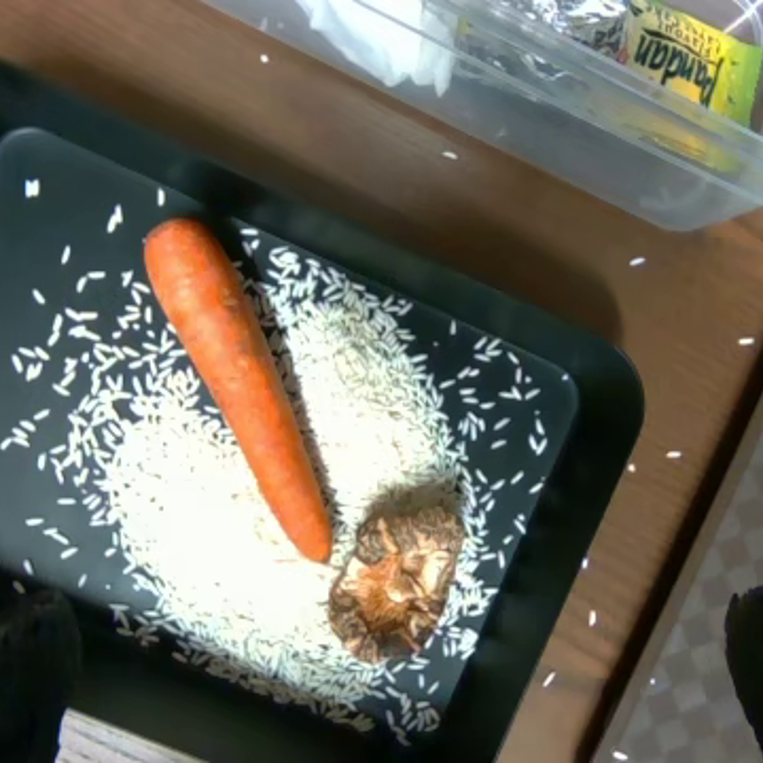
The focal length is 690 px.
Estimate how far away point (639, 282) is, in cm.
28.5
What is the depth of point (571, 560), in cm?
25.3
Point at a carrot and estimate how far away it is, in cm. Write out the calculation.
Pixel: (191, 272)
Opposite edges: (163, 223), (332, 537)
Span in pixels = √((332 − 163)² + (537 − 223)²) = 357 px
Physical span ≈ 12.8 cm
Depth = focal length × physical span ÷ span in pixels = 690 × 12.8 ÷ 357 = 24.7 cm
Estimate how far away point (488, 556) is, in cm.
27.7
